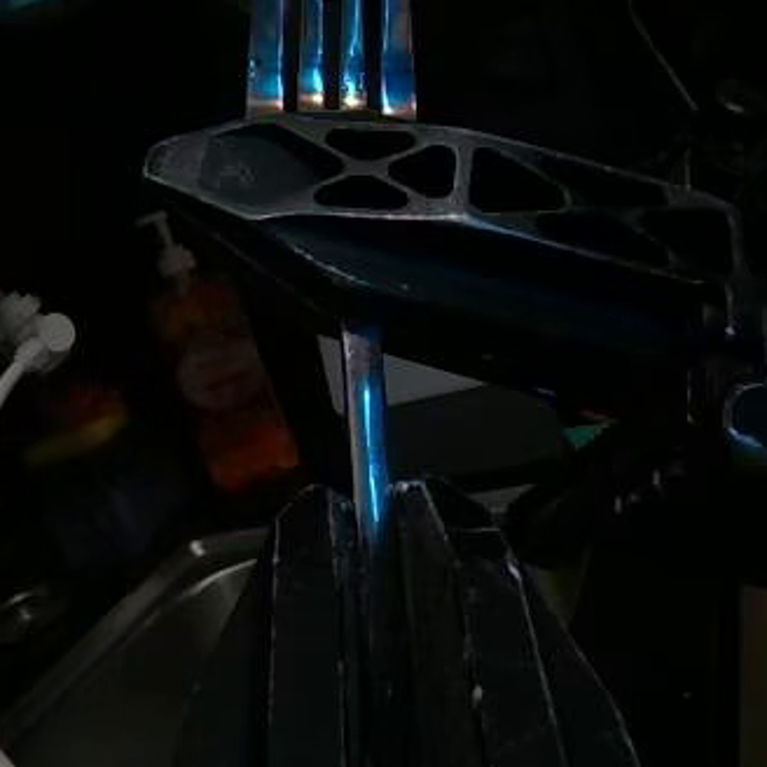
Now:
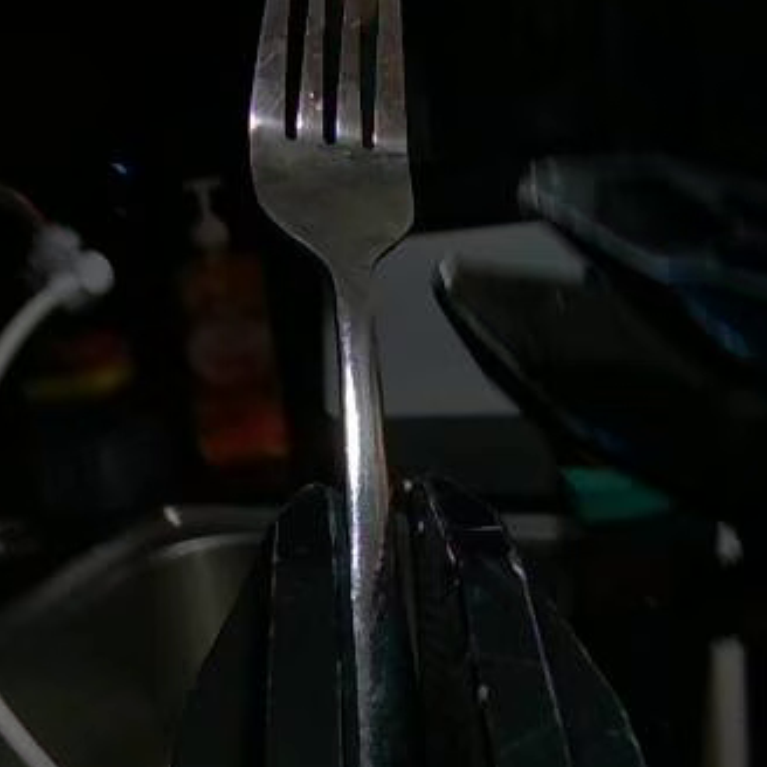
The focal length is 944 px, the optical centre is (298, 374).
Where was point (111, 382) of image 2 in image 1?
[108, 430]
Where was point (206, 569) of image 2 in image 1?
[235, 597]
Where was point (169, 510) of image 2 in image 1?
[194, 545]
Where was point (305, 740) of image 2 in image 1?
on the gripper
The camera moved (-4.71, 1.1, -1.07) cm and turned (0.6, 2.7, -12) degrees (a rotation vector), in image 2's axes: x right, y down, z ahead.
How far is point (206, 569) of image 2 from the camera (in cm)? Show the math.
Match in image 1: (235, 597)
Lens distortion: small
Without the rotation = (235, 597) rotated by (-0.6, -2.7, 12) degrees = (144, 586)
Shift in x = 144 − 206 = -62 px
Pixels from centre = 144 − 298 = -154 px
Depth = (focal length × move right − pixels from centre × move ahead) ÷ shift = (944 × (-4.71) − (-154) × (-1.07)) ÷ (-62) = (-4446.24 − 164.78) ÷ (-62) = -4611.02 ÷ (-62) = 74.4 cm
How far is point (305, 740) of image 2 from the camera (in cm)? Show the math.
Match in image 1: it moves with the camera, so can't triangulate
Depth by eye ≈ 6.9 cm
